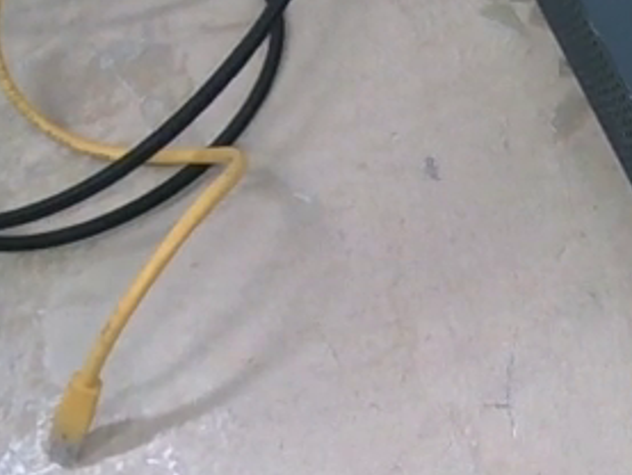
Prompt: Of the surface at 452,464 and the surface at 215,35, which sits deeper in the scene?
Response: surface at 215,35

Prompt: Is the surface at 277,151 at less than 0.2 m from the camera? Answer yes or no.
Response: No.

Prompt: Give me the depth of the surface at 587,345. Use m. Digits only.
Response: 0.362

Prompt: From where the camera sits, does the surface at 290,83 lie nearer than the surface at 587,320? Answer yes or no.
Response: No.

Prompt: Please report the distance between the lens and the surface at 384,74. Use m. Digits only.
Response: 0.423

